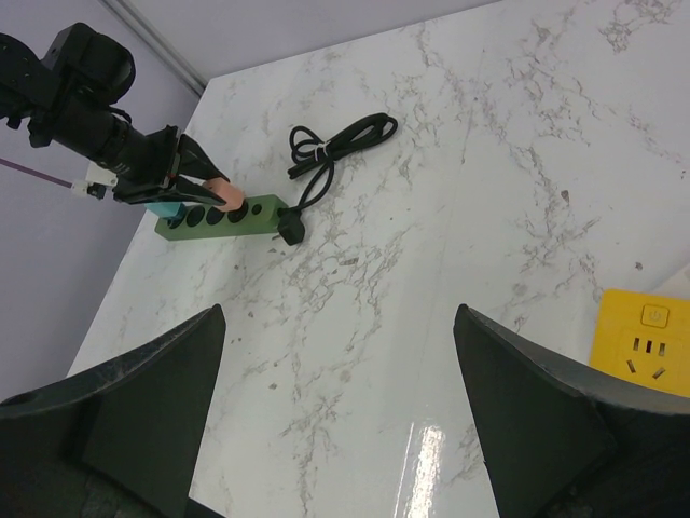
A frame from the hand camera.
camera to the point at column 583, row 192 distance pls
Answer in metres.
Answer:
0.404 metres
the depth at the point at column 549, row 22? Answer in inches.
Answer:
20.3 inches
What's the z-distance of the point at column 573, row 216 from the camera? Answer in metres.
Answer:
0.399 metres
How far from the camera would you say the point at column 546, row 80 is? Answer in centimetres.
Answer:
48.0 centimetres
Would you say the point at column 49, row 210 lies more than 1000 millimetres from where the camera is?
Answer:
no
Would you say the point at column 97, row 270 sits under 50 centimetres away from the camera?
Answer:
no
